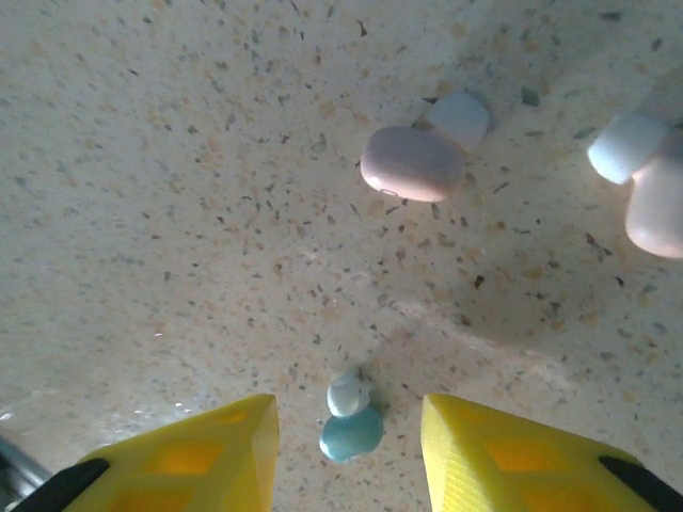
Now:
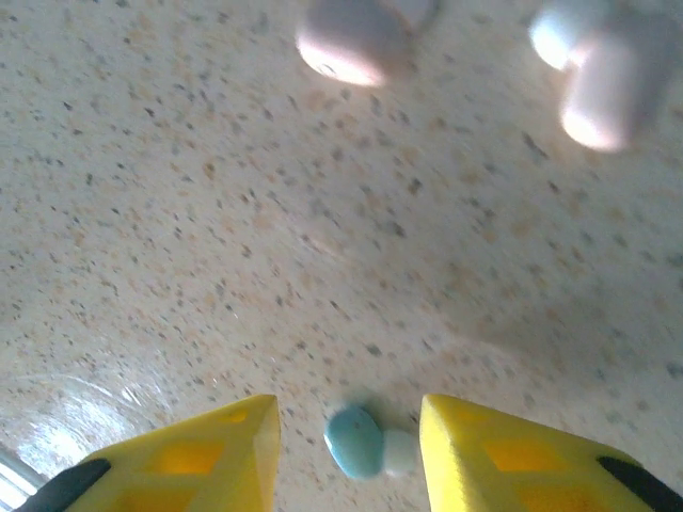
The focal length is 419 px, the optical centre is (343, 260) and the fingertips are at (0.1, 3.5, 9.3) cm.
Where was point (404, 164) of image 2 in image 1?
[467, 262]
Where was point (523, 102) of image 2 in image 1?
[582, 207]
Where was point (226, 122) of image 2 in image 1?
[292, 226]
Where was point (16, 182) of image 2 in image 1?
[102, 279]
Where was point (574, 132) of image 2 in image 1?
[637, 235]
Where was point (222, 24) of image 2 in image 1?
[284, 144]
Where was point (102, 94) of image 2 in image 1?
[177, 205]
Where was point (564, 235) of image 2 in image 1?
[633, 324]
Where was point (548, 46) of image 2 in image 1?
[605, 165]
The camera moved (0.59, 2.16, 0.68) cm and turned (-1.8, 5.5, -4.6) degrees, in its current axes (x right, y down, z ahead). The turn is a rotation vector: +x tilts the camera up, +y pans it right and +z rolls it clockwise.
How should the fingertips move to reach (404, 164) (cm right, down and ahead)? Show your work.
Match in image 1: (467, 262)
Lens distortion: small
Corrected for the turn = (467, 262) rotated by (1.8, -5.5, 4.6) degrees = (424, 257)
Shift in y = 257 − 164 = 93 px
Pixels from centre = 257 − 260 = -3 px
Depth = (focal length × move down − pixels from centre × move ahead) ÷ shift = (419 × 2.16 − (-3) × 0.68) ÷ 93 = (905.04 − (-2.04)) ÷ 93 = 907.08 ÷ 93 = 9.8 cm
Right of the camera = (x − centre x) × depth ÷ focal length = (404 − 343) × 9.8 ÷ 419 = 1.4 cm
Down from the camera = (y − centre y) × depth ÷ focal length = (164 − 260) × 9.8 ÷ 419 = -2.2 cm
Offset = (right, down, depth) − fingertips = (1.4, -2.2, 9.8) − (0.1, 3.5, 9.3) = (1.3, -5.7, 0.5) cm
If I closed now, would that point be between the fingertips? no
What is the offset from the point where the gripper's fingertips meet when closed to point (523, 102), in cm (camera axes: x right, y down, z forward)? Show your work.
Match in image 1: (582, 207)
Lens distortion: small
Corrected for the turn = (582, 207) rotated by (1.8, -5.5, 4.6) degrees = (536, 213)
Shift in y = 213 − 102 = 111 px
Pixels from centre = 213 − 260 = -47 px
Depth = (focal length × move down − pixels from centre × move ahead) ÷ shift = (419 × 2.16 − (-47) × 0.68) ÷ 111 = (905.04 − (-31.96)) ÷ 111 = 937 ÷ 111 = 8.4 cm
Right of the camera = (x − centre x) × depth ÷ focal length = (523 − 343) × 8.4 ÷ 419 = 3.6 cm
Down from the camera = (y − centre y) × depth ÷ focal length = (102 − 260) × 8.4 ÷ 419 = -3.2 cm
Offset = (right, down, depth) − fingertips = (3.6, -3.2, 8.4) − (0.1, 3.5, 9.3) = (3.5, -6.7, -0.9) cm
If I closed now, would that point be between the fingertips? no
